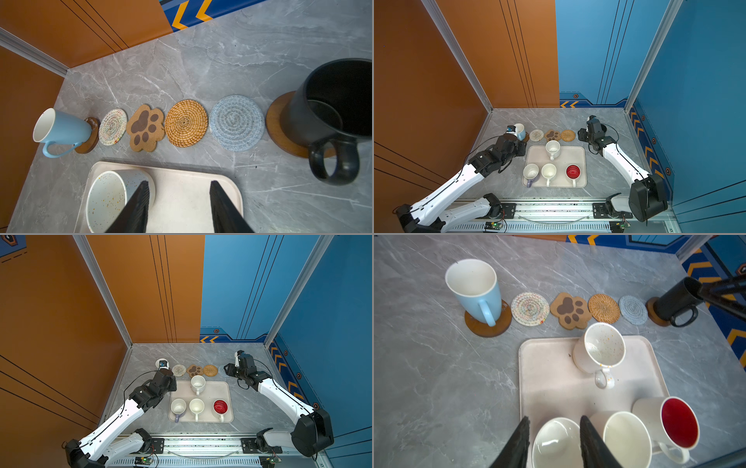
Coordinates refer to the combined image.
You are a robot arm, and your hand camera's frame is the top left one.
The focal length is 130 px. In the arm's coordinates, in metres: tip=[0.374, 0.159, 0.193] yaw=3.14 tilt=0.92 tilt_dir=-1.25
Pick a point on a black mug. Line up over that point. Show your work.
Black mug: at (331, 105)
Spot straight below the gripper: (217, 175)
Error right in the image ~ 0.185 m
Error up in the image ~ 0.094 m
Image right, in the arm's axes = (cos(yaw), sin(yaw)) = (cos(3.14), sin(3.14)) = (-1.000, 0.002)
Image up, in the arm's axes = (-sin(yaw), cos(yaw)) = (-0.002, -1.000)
Move = error right * image right + error up * image up = 0.185 * (-1.000, 0.002) + 0.094 * (-0.002, -1.000) = (-0.185, -0.094) m
Target = tip + move = (0.374, 0.159) + (-0.185, -0.094) = (0.189, 0.065) m
Distance to move = sqrt((-0.185)**2 + (-0.094)**2) = 0.208 m
Lined up before moving (within 0.02 m)? 0.208 >= 0.02, so no
